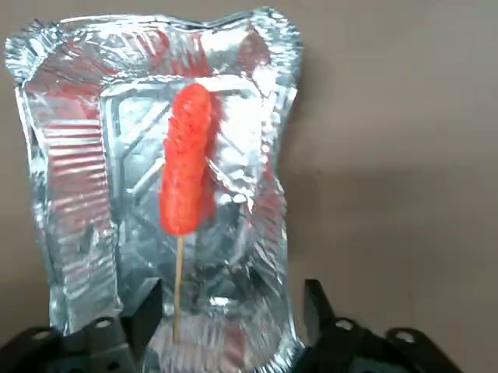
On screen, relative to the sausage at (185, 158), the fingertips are lower.
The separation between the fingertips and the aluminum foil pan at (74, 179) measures 12.3 centimetres.
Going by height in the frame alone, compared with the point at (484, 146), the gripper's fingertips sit lower.
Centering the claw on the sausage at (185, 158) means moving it 3.3 centimetres left and 6.6 centimetres up.
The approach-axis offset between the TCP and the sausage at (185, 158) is 4.2 centimetres.
